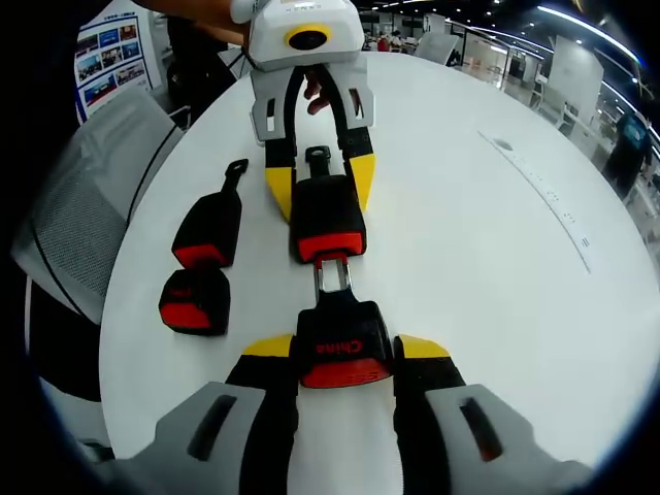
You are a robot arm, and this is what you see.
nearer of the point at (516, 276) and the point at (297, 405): The point at (297, 405).
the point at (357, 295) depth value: 15.0 cm.
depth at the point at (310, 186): 17.9 cm.
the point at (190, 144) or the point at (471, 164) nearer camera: The point at (471, 164).
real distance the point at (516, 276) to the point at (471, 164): 17.0 cm.
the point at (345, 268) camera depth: 15.8 cm.
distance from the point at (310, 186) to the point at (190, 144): 36.2 cm.
